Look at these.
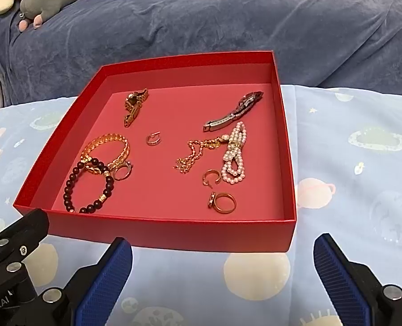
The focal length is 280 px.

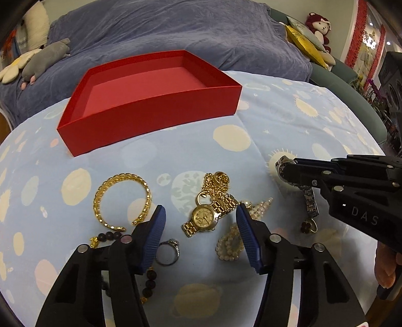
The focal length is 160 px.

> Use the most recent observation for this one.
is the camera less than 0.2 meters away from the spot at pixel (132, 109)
Yes
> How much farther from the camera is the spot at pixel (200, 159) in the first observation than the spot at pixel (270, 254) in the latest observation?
0.214 meters
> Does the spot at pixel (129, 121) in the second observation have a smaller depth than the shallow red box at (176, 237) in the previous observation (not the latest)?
Yes
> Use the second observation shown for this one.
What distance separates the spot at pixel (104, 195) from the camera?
Roughly 0.133 meters
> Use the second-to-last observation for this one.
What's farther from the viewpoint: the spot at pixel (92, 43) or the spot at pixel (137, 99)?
The spot at pixel (92, 43)
